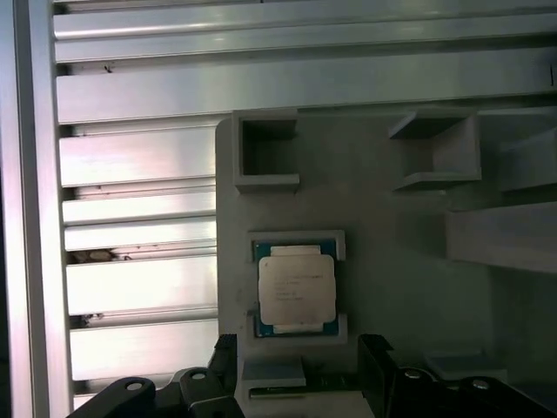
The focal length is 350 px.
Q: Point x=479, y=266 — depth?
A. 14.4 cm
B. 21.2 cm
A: B
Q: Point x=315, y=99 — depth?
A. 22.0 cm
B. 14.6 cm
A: A
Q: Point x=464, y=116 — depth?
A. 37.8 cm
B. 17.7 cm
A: B
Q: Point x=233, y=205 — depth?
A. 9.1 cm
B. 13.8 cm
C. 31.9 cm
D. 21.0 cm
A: D
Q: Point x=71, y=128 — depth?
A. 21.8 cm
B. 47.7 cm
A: A
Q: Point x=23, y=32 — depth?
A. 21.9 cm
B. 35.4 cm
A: A
